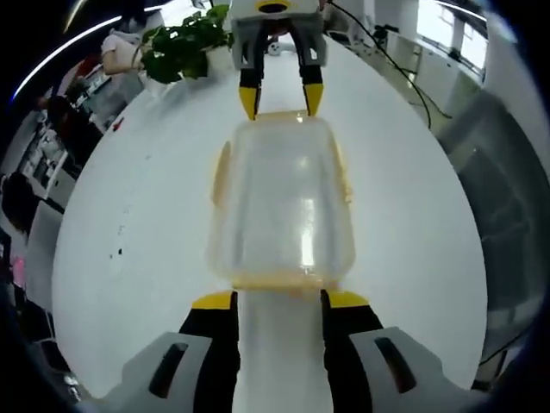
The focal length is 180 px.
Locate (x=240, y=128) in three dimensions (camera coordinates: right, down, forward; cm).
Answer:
(-6.1, -13.7, 30.0)

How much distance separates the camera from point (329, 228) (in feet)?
0.641

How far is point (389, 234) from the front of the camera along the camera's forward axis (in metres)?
0.181

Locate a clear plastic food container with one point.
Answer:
(282, 193)

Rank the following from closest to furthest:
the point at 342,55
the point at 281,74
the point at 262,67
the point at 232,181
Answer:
the point at 262,67 → the point at 232,181 → the point at 281,74 → the point at 342,55

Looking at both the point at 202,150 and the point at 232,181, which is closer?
the point at 232,181

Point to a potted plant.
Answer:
(184, 44)

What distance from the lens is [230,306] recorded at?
0.286 feet

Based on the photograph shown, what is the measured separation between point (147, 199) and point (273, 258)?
241mm

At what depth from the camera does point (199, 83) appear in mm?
494

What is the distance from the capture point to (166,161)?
300 mm

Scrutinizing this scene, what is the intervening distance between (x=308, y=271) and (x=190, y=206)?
0.177 m

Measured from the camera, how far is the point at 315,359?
13.2cm

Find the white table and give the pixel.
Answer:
(137, 215)

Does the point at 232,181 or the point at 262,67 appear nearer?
the point at 262,67

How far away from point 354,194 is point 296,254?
10.3cm

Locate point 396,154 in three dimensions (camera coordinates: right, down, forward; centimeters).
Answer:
(19.0, -8.1, 23.2)

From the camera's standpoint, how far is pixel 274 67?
45.5cm

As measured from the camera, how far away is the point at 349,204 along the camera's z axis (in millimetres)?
206

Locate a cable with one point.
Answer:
(409, 80)

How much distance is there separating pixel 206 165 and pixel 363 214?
0.778 feet
